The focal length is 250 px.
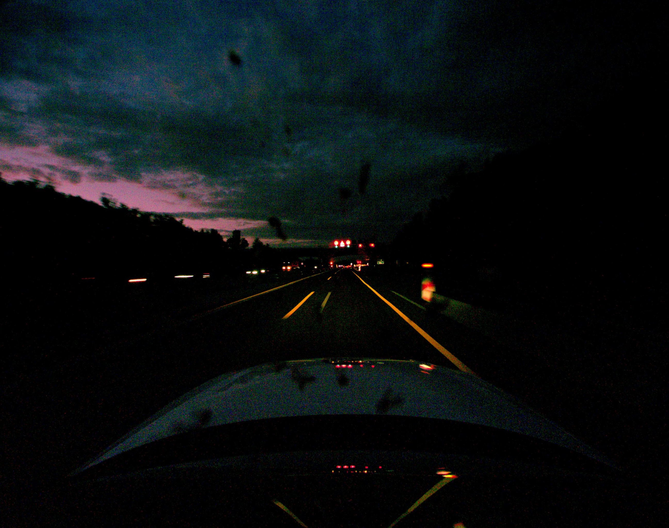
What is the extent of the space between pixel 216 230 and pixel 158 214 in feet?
96.0

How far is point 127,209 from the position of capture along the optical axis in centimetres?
4796

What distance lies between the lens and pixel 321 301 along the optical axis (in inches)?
415

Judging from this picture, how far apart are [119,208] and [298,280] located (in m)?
45.4

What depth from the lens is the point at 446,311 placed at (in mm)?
7020

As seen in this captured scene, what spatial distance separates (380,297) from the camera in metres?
11.2

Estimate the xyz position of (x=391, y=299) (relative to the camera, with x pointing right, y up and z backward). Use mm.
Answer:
(2217, -1552, -10592)

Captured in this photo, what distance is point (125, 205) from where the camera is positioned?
4832 centimetres

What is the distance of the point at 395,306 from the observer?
874 cm

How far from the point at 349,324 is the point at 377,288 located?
9.37m

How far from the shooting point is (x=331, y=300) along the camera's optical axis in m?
10.6

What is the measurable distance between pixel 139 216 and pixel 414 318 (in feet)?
209

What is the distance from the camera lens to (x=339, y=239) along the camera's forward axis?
249ft

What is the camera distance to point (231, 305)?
32.3 ft

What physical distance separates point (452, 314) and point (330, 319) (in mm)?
3265

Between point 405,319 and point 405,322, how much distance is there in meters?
0.31

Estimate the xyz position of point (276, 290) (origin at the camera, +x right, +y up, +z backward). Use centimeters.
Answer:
(-386, -170, -1548)

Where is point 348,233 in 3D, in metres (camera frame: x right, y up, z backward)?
(2.92, 8.79, -75.74)
